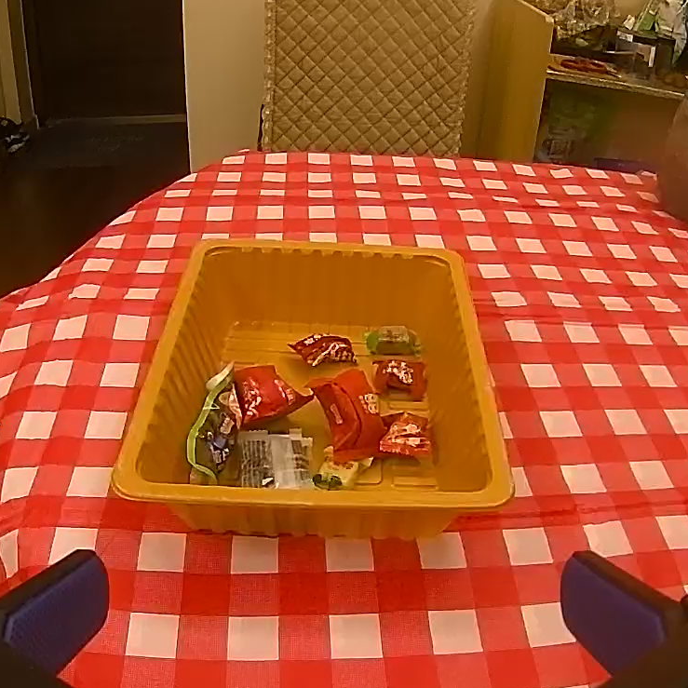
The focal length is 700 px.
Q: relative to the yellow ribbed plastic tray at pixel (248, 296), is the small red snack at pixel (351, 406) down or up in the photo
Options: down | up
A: down
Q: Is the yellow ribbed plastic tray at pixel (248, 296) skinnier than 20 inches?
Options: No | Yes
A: Yes
